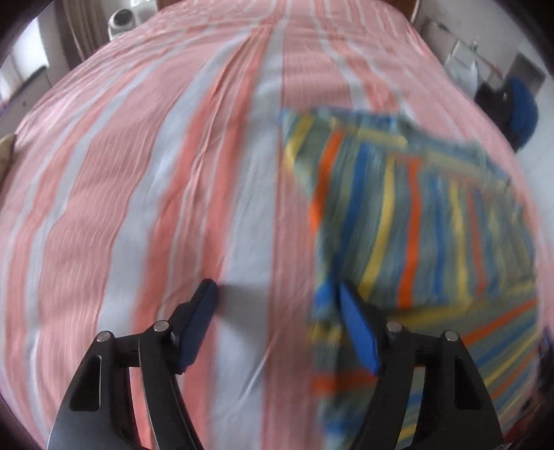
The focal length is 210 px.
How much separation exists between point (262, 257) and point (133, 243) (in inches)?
3.12

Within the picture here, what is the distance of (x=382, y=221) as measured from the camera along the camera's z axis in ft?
0.407

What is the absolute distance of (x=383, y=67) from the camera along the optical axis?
0.911ft

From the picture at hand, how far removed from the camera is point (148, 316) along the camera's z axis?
0.305 ft

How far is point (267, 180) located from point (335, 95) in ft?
0.478

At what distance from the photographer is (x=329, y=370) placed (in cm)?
9.0

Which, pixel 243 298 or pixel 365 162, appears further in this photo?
pixel 365 162

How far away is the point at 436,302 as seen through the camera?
10.0 centimetres

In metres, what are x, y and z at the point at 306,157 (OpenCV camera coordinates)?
(0.021, -0.050, 0.142)

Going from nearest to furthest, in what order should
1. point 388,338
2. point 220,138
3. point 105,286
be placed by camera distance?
point 388,338 < point 105,286 < point 220,138

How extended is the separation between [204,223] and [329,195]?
0.078 metres

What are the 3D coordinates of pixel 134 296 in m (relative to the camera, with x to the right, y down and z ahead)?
(-0.079, 0.038, 0.096)

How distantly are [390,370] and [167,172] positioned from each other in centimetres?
16.1

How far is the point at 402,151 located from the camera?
16.1cm

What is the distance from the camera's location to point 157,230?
113mm

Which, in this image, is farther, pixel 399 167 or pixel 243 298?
pixel 399 167

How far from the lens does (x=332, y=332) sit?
3.84 inches

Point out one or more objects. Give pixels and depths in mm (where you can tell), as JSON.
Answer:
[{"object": "striped bedspread", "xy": [145, 180], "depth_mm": 126}, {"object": "small white fan", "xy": [121, 20]}, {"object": "striped garment", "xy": [411, 221], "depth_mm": 126}]
